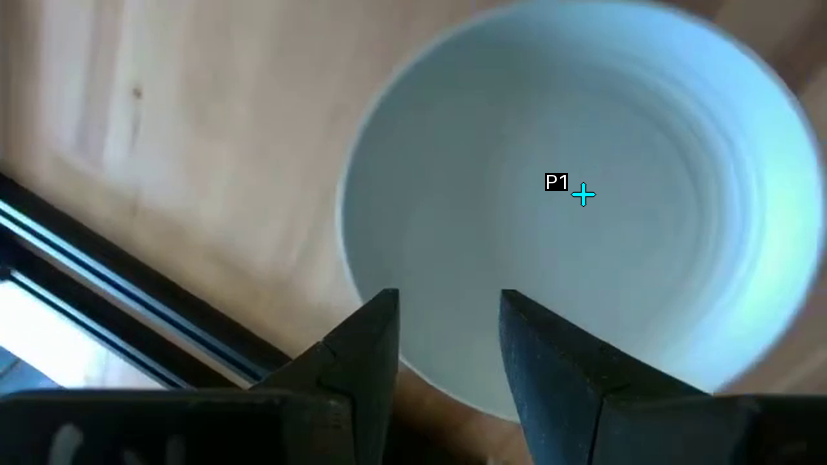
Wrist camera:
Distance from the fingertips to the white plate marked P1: 11.6 centimetres.
